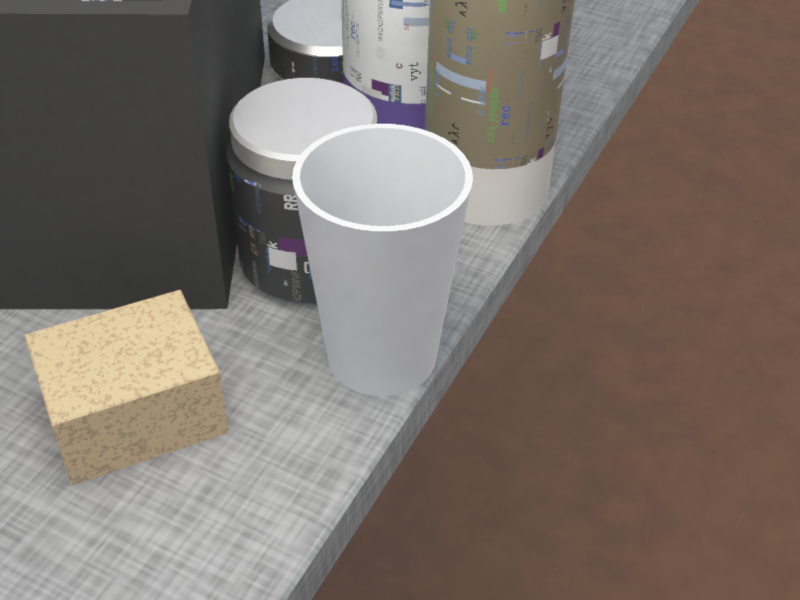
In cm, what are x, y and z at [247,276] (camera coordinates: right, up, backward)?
(-8.2, 1.3, -56.5)

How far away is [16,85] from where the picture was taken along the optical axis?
1.524 ft

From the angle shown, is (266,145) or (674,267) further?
(674,267)

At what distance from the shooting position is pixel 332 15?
722 millimetres

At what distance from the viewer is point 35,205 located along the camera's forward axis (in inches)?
20.06

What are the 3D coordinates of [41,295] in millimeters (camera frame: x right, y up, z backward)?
(-186, 2, -549)

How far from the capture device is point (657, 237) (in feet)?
6.673

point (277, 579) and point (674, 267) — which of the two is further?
point (674, 267)

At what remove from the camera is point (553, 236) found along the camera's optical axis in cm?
203.2

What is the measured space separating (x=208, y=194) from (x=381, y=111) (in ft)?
0.559

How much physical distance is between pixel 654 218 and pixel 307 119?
1.652m

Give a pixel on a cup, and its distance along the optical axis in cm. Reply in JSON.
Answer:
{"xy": [382, 266], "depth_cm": 44.5}

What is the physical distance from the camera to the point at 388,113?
641mm

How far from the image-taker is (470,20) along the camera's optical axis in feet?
1.737

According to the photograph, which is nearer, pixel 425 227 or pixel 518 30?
pixel 425 227

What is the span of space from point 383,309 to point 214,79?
0.148m

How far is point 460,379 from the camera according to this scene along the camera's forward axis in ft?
5.756

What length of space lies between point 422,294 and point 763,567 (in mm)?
1210
